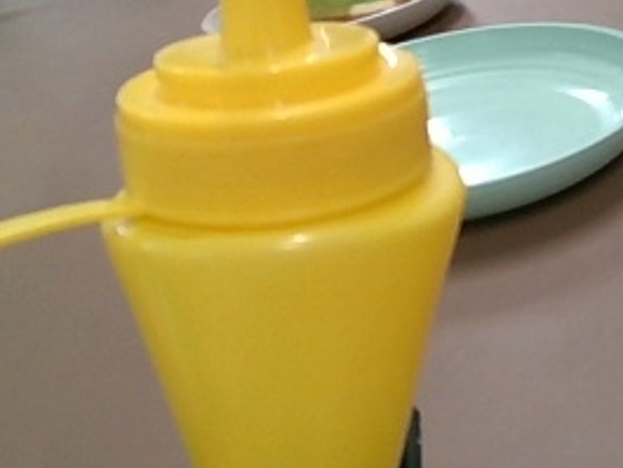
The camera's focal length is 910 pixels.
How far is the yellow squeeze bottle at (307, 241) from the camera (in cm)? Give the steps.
True size ≈ 3.8 cm
Endpoints: (133, 300), (461, 190)
Size in pixels = √((461 − 133)² + (300 − 190)²) = 346 px
Depth = focal length × true size ÷ size in pixels = 910 × 3.8 ÷ 346 = 10.0 cm
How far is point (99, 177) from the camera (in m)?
0.504
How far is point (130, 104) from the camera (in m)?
0.096
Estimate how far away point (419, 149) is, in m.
0.099
